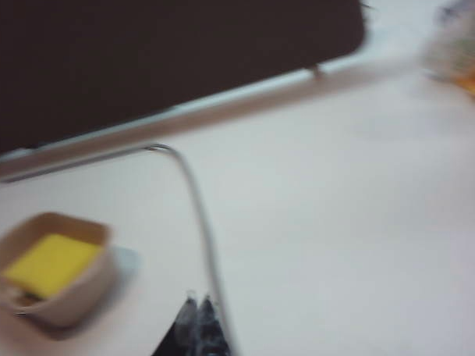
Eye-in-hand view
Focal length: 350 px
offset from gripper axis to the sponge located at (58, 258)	left by 0.179 metres, down by 0.199 metres
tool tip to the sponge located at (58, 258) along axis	0.208 metres
